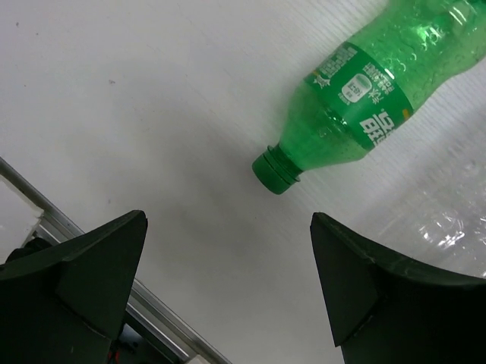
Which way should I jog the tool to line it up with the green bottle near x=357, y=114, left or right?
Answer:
Going by the photo, right.
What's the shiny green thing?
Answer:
It's a plastic drink bottle with a green cap.
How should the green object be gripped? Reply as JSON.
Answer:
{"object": "green plastic bottle", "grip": "across the neck or body", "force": "gentle", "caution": "thin plastic may dent, and it may roll"}
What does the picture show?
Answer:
A green plastic bottle with a label lies on a pale surface in front of two black gripper fingers, with something clear and shiny at the right edge.
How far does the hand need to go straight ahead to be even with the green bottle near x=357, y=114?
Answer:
It's 2.0 inches.
